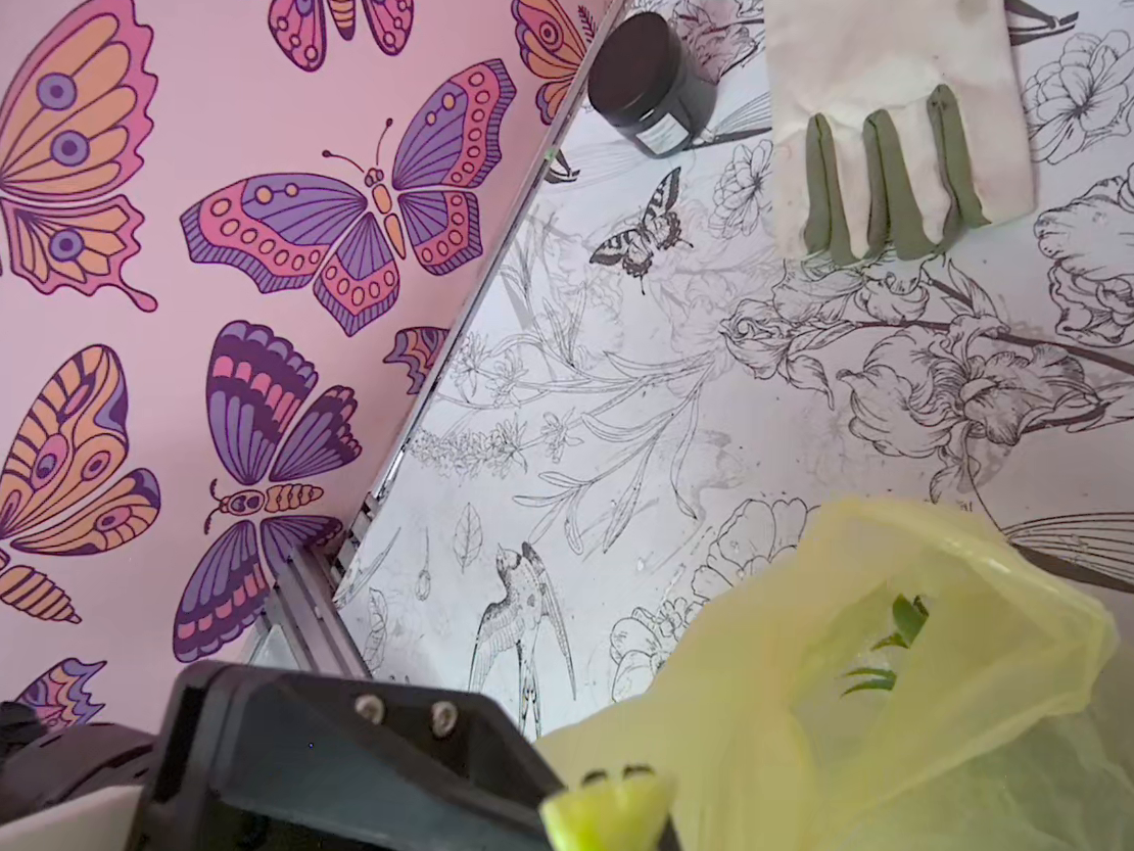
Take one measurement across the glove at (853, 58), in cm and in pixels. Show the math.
Real size ~ 13.6 cm
Opposite edges: (770, 74), (1005, 31)
Size in the image = sqrt((1005 - 770)**2 + (74 - 31)**2) = 239 px
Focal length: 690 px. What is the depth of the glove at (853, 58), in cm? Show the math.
Distance = focal length * real size / size in the image = 690 * 13.6 / 239 = 39.3 cm
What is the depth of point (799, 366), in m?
0.397
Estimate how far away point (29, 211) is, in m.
0.453
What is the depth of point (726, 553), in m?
0.398
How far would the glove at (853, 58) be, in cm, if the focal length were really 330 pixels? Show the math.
Distance = focal length * real size / size in the image = 330 * 13.6 / 239 = 18.8 cm
